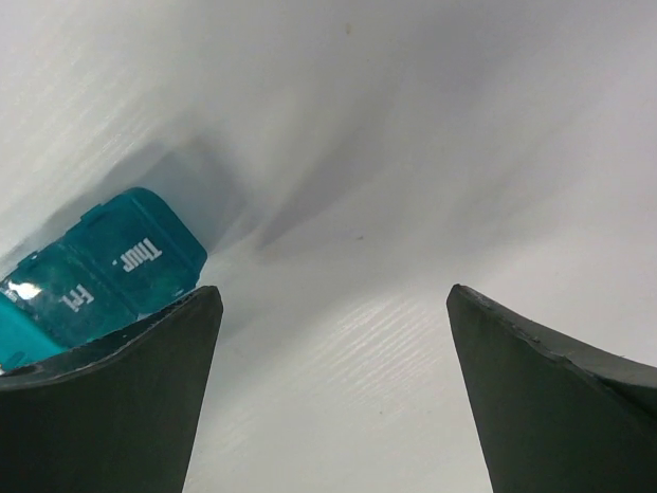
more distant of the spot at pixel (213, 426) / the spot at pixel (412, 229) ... The spot at pixel (213, 426).
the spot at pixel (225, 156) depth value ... 150 millimetres.
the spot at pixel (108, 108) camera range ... 142 millimetres.
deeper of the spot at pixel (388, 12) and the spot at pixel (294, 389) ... The spot at pixel (294, 389).
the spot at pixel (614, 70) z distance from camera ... 144 millimetres.
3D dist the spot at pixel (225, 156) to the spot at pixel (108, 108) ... 42 millimetres.
